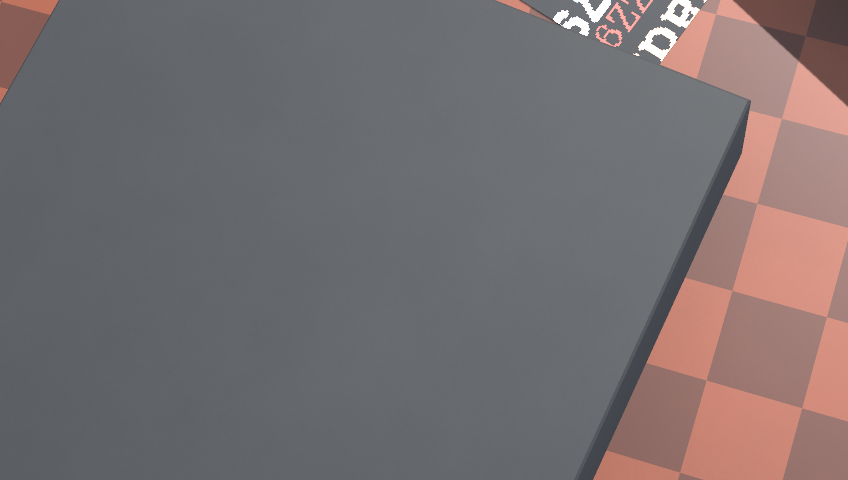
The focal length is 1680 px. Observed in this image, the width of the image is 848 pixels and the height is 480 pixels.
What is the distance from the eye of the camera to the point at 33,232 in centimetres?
49.3

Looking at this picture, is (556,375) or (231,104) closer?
(556,375)

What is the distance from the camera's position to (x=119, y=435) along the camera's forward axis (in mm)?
471

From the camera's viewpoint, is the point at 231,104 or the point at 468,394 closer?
the point at 468,394

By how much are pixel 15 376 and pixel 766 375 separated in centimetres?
22.0

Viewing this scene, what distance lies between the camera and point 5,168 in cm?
50.0

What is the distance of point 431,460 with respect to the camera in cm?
45.9

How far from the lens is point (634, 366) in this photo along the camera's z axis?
1.557 feet

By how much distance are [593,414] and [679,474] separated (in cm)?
5.3

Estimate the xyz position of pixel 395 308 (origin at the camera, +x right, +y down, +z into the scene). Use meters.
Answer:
(-0.008, 0.019, 0.473)

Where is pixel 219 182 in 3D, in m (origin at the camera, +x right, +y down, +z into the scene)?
(-0.060, -0.017, 0.490)

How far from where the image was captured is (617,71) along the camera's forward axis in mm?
485

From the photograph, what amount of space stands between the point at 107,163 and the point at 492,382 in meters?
0.132

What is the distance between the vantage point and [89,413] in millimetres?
474

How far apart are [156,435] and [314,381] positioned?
0.047 meters

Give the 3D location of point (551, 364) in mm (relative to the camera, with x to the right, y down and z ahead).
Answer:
(35, 34, 463)

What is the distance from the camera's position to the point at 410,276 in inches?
18.69

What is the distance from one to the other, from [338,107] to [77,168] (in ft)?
0.261

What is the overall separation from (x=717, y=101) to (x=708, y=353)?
0.256 ft

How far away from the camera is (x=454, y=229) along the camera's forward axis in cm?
47.7
